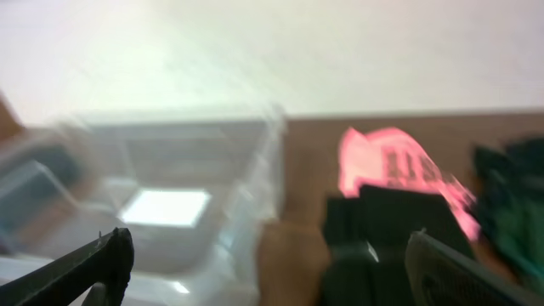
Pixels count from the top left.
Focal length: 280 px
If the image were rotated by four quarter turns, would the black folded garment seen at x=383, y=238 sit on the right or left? right
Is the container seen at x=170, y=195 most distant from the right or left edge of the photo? right
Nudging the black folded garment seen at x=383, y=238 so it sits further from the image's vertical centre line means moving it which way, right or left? right
